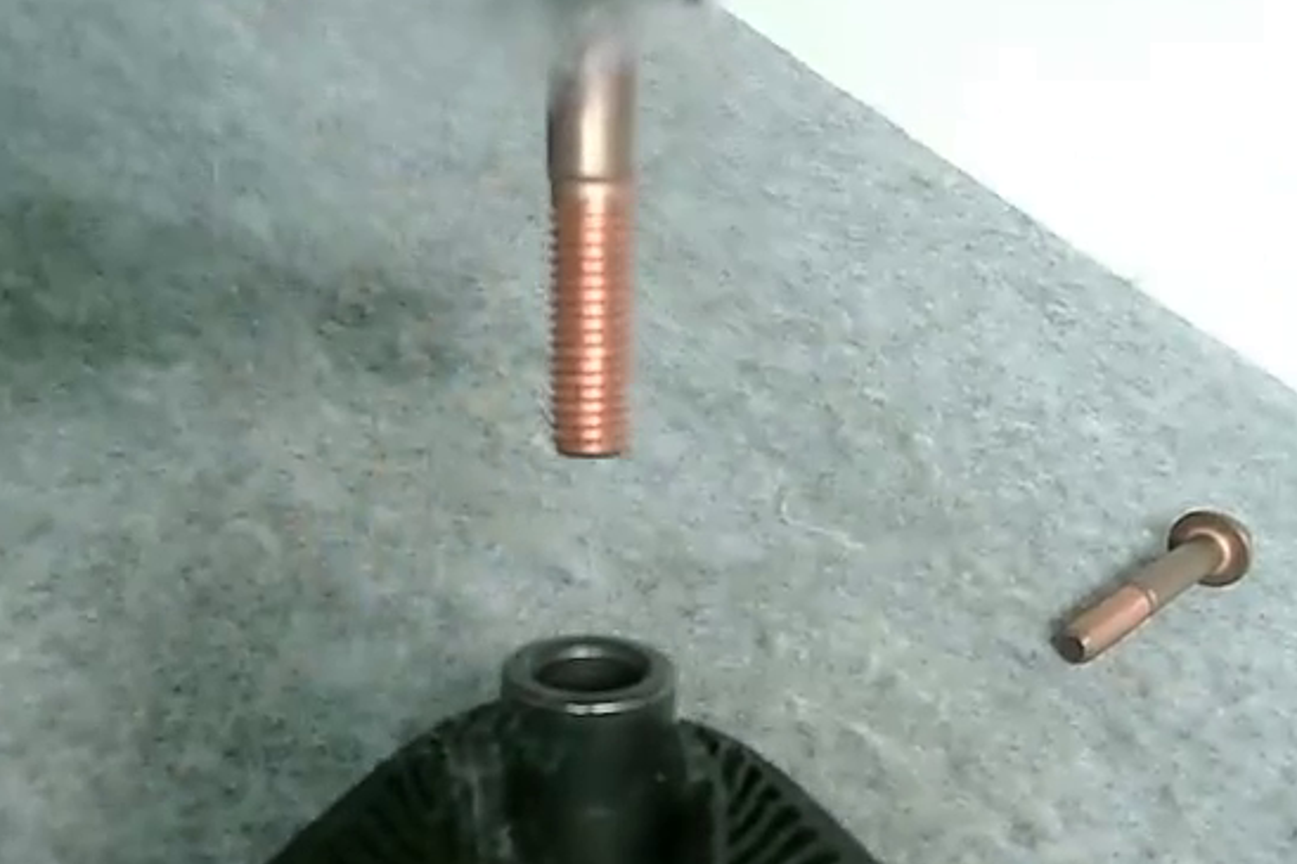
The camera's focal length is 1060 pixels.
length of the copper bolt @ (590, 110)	43 mm
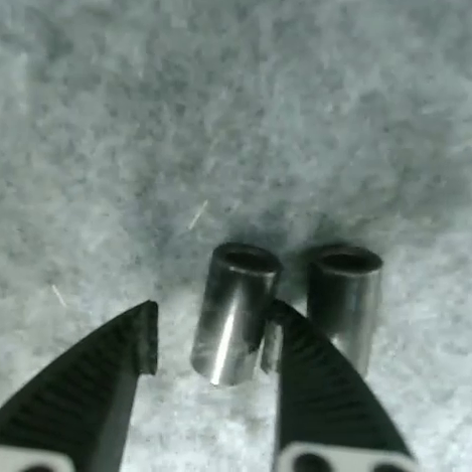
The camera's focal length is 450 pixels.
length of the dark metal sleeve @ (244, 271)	38 mm
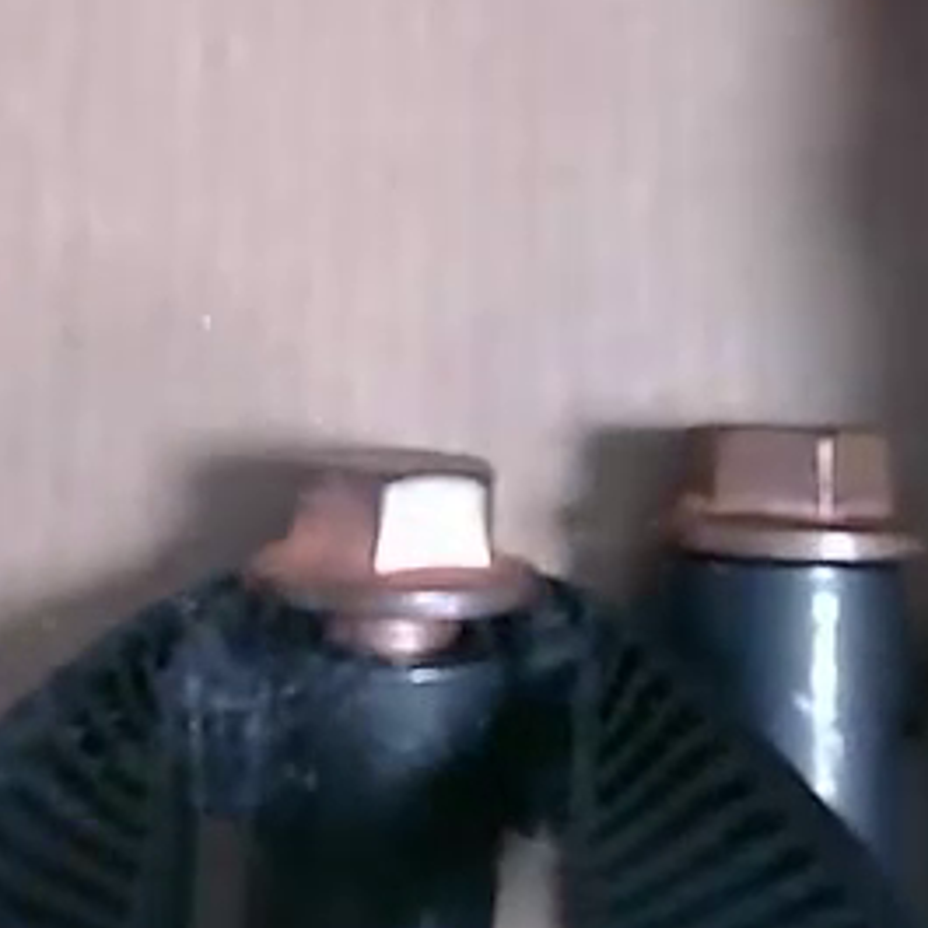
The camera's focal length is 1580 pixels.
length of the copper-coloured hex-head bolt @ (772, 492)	16 mm
